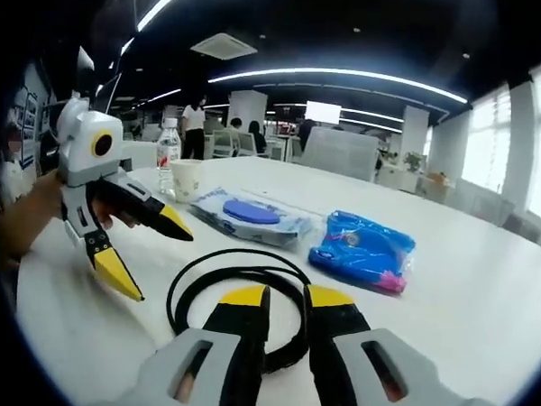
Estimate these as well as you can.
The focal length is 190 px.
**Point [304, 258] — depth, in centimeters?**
Approximately 24.9 cm.

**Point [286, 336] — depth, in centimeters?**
Approximately 13.5 cm.

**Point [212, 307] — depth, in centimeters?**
Approximately 15.7 cm.

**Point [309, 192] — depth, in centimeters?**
Approximately 54.6 cm.

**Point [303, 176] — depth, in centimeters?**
Approximately 75.4 cm.

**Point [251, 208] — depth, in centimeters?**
Approximately 34.3 cm.

